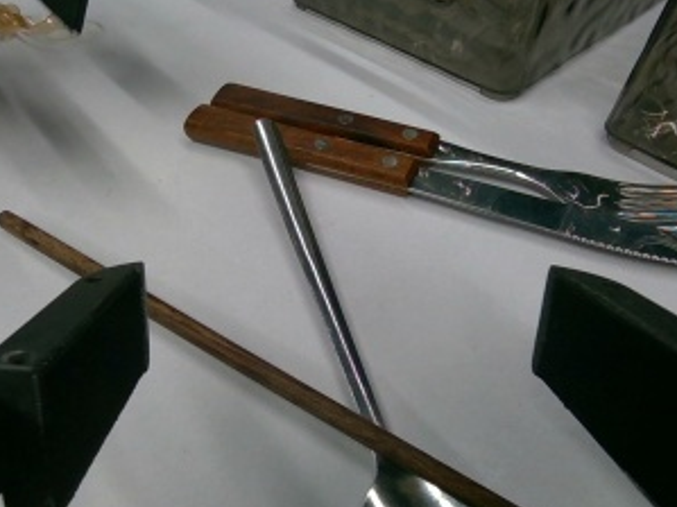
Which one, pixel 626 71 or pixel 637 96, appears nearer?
pixel 637 96

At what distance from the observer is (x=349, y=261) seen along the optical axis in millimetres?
165

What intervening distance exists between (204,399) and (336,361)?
38 millimetres

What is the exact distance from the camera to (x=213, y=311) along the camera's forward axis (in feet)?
0.500

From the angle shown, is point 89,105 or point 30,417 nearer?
point 30,417

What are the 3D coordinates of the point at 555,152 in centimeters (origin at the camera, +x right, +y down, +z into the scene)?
(8.3, -3.9, 19.6)

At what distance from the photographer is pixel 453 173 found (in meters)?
0.187

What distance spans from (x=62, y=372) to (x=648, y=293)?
6.27 inches

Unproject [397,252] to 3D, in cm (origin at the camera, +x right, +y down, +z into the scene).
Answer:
(1.9, 0.0, 16.7)

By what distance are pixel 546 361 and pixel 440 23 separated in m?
0.178

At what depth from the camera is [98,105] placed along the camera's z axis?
0.747 feet

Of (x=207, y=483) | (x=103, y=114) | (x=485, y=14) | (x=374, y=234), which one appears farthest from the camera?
(x=103, y=114)

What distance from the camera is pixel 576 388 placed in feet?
0.265

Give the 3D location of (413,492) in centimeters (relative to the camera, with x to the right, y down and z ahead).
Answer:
(1.7, 5.6, 11.8)

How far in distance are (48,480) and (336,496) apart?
0.246ft

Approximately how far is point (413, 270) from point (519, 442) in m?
0.058

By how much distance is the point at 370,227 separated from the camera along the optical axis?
17.4 cm

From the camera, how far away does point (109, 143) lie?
0.682ft

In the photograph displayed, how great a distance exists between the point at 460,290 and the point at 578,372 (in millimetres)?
78

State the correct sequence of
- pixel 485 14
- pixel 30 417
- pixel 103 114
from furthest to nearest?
pixel 103 114 → pixel 485 14 → pixel 30 417

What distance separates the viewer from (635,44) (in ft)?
0.804

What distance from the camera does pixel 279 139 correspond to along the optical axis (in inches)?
7.47

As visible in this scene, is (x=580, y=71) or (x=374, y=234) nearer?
(x=374, y=234)
